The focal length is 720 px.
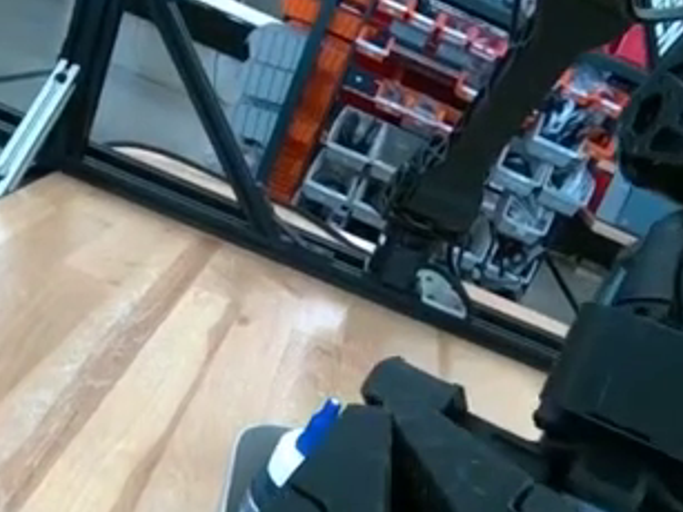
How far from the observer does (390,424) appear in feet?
0.305

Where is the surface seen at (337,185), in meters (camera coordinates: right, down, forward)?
(-0.018, -0.240, 2.517)

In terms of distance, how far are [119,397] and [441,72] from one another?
6.708 ft

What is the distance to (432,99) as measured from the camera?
239.9cm

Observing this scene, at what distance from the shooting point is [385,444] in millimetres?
85

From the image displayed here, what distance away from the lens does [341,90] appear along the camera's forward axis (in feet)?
8.119

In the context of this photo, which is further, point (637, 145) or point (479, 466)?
point (637, 145)

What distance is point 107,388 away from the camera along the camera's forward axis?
0.438 metres

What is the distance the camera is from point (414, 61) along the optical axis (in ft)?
7.703

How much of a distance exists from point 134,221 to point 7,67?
2766mm

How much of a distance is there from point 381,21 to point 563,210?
85.0 cm

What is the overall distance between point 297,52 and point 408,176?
2029 mm

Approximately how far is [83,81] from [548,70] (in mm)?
426

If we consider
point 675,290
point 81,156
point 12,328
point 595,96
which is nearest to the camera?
point 675,290

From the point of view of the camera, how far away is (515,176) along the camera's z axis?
2.222 metres

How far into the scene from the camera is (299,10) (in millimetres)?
2618

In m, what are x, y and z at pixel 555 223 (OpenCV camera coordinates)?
(0.660, -0.098, 2.279)

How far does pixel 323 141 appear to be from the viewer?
251.6 cm

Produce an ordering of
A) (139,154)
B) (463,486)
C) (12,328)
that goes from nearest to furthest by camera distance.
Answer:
1. (463,486)
2. (12,328)
3. (139,154)

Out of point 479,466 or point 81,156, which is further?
point 81,156

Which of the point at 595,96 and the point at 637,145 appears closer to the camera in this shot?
the point at 637,145

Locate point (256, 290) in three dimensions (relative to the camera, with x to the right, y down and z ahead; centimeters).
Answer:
(-7.7, 3.1, 65.3)

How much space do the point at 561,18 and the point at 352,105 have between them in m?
1.983
